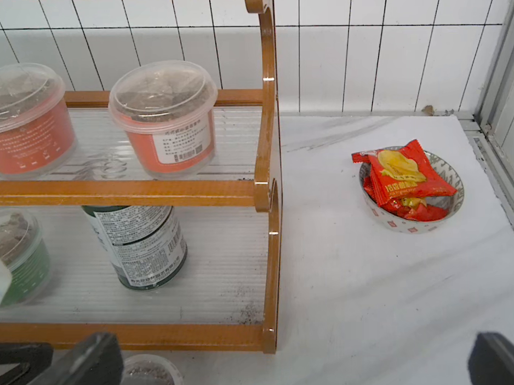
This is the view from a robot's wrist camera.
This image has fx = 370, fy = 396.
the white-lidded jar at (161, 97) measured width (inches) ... 3
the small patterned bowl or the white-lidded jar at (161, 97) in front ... white-lidded jar
